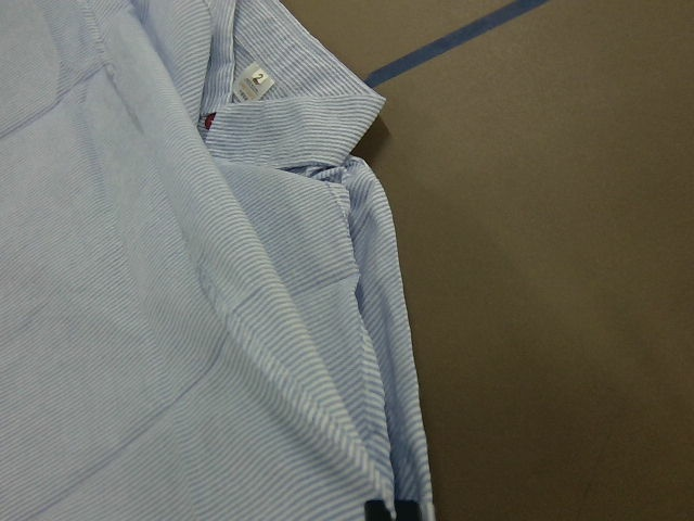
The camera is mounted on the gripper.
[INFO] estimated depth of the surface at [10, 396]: 30.0 cm
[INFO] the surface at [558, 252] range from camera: 23.6 cm
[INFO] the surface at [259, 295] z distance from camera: 21.4 cm
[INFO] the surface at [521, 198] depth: 24.8 cm
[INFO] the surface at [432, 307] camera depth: 24.6 cm
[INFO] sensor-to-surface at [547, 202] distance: 24.4 cm
